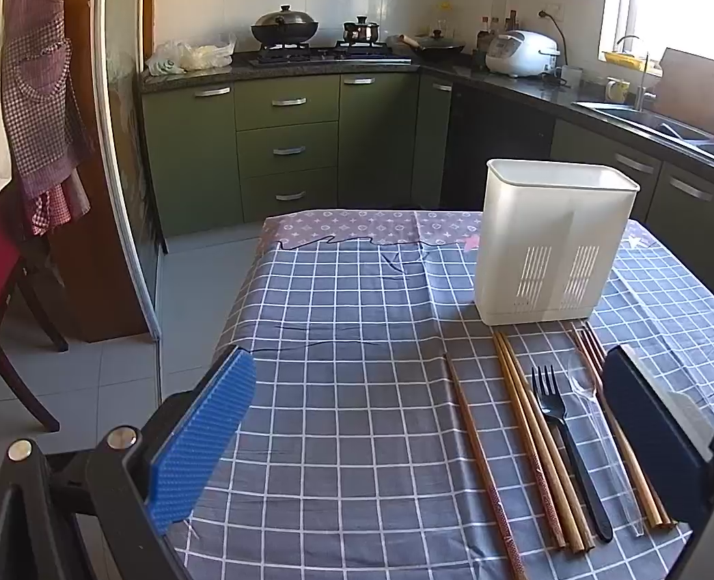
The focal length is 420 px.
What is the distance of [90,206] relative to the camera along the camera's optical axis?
109.5cm

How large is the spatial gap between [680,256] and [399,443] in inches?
37.03

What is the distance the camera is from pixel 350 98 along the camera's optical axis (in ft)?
5.73

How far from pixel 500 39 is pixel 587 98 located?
1.799ft

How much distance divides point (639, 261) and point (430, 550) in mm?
496

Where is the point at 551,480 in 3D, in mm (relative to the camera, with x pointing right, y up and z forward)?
(135, -146, 264)

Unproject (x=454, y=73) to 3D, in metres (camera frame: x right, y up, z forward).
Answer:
(0.386, 0.895, 1.542)

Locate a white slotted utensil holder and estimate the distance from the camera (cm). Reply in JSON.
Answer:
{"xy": [551, 246], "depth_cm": 35.3}

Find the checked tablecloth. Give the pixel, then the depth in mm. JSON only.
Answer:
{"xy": [350, 402], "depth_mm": 343}

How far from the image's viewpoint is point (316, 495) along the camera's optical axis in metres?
0.27

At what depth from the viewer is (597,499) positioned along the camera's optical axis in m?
0.24

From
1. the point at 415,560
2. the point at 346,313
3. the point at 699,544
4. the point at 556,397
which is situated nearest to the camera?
the point at 699,544

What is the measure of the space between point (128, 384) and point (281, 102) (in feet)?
4.16

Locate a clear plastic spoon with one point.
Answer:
(602, 443)

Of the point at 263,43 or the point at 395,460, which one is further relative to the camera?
the point at 263,43

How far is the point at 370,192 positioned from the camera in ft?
6.84

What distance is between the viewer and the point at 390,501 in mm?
267

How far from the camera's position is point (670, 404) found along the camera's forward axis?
0.232 feet

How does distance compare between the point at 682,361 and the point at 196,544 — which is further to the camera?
the point at 682,361

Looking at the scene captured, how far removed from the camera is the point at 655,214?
865 millimetres

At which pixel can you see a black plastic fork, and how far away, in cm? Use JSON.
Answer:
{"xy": [568, 446], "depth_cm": 28.5}
